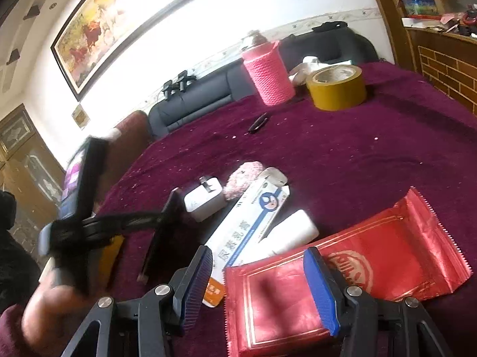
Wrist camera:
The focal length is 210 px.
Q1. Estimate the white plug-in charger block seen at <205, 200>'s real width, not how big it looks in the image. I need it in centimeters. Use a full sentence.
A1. The real-world width of the white plug-in charger block seen at <205, 200> is close to 5.3 centimeters.

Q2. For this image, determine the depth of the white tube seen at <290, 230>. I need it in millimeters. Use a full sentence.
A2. Relative to the camera, the white tube seen at <290, 230> sits at a depth of 154 millimeters.

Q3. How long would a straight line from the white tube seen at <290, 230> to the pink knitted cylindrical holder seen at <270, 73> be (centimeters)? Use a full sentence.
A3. Taking depth into account, the white tube seen at <290, 230> and the pink knitted cylindrical holder seen at <270, 73> are 35.7 centimeters apart.

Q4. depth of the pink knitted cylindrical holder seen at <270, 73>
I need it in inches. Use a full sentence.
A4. In camera coordinates, the pink knitted cylindrical holder seen at <270, 73> has a depth of 14.7 inches.

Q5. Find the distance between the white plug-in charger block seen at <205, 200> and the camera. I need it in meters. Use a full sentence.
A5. Along the camera's viewing axis, the white plug-in charger block seen at <205, 200> is 0.234 meters out.

